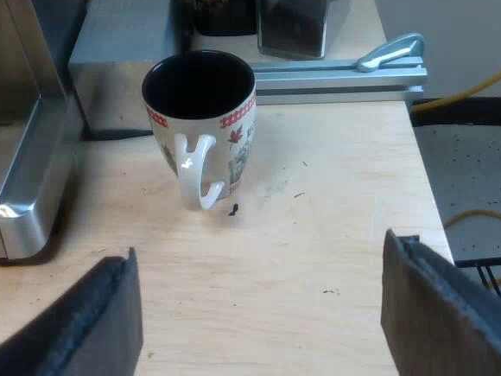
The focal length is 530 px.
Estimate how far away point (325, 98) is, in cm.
51.5
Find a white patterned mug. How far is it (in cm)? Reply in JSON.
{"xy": [200, 126], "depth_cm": 35.6}
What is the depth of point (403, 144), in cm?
47.7
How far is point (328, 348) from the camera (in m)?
0.345
